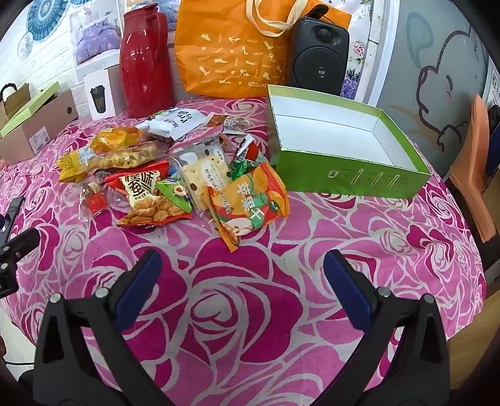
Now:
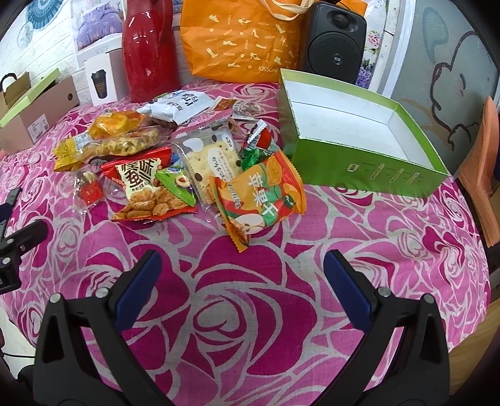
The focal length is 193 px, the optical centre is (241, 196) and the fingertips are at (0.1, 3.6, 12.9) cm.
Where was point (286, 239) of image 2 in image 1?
[272, 240]
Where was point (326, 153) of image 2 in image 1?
[307, 162]
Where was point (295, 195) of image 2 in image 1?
[280, 201]
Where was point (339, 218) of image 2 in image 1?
[322, 220]
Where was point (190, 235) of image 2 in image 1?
[186, 238]
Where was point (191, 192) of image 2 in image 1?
[187, 200]
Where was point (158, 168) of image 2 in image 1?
[157, 179]
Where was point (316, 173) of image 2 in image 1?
[300, 180]
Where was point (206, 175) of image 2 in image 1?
[200, 185]
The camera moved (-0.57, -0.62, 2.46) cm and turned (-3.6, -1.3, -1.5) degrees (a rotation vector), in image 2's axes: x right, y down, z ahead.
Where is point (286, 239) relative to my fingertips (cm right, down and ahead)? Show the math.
Match in image 1: (272, 240)
Lens distortion: small
Without the rotation = (272, 240) rotated by (3.6, 1.3, 1.5) degrees = (275, 228)
Disparity in x = 275 - 286 = -11 px
Pixels from centre = 275 - 241 = 34 px
Depth = (focal length * move right - pixels from centre * move ahead) / disparity = (193 * (-0.57) - 34 * 2.46) / (-11) = (-110.01 - 83.64) / (-11) = -193.65 / (-11) = 17.6 cm
Right of the camera ~ 4.2 cm
Down from the camera ~ 4.1 cm
From the fingertips = (right, down, depth) - fingertips = (4.2, 4.1, 17.6) - (0.1, 3.6, 12.9) = (4.1, 0.5, 4.7) cm
Would the fingertips close on that exact spot? no
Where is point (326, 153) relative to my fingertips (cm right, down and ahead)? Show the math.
Match in image 1: (307, 162)
Lens distortion: too large to triangulate
Estimated depth ~ 17.6 cm
Right of the camera ~ 8.5 cm
Down from the camera ~ -4.3 cm
From the fingertips = (right, down, depth) - fingertips = (8.5, -4.3, 17.6) - (0.1, 3.6, 12.9) = (8.4, -7.9, 4.7) cm
Would the fingertips close on that exact spot? no
